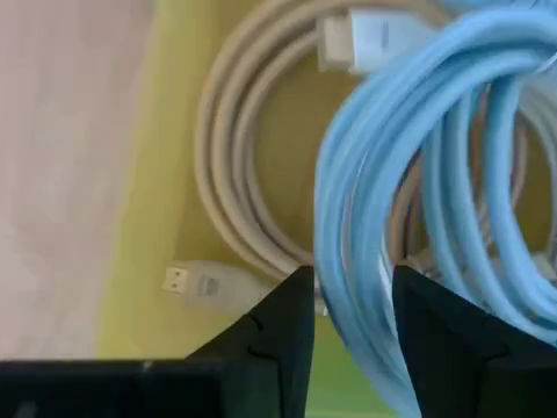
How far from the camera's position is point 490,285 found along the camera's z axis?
0.111 m

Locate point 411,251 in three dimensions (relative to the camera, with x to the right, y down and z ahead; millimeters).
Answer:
(51, 16, 140)

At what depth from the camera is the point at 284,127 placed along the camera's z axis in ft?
0.541

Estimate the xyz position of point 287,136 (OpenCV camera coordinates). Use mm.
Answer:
(4, -32, 165)

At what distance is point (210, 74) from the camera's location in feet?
0.517

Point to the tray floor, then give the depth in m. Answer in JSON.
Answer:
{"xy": [280, 157], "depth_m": 0.165}

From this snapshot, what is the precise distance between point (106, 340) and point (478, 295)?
15.7 cm

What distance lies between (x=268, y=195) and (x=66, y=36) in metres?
0.103

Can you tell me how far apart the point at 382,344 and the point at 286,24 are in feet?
0.406

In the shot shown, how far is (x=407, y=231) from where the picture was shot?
138 millimetres

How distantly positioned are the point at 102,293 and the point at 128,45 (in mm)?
106

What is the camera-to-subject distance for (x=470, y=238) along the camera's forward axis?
111 mm

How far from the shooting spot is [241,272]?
0.518 ft

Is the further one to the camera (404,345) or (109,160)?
(109,160)

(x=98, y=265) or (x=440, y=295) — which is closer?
(x=440, y=295)

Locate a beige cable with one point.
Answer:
(234, 174)

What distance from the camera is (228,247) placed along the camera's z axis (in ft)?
0.577

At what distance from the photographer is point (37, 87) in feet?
0.527

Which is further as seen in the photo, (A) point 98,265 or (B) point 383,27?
(A) point 98,265
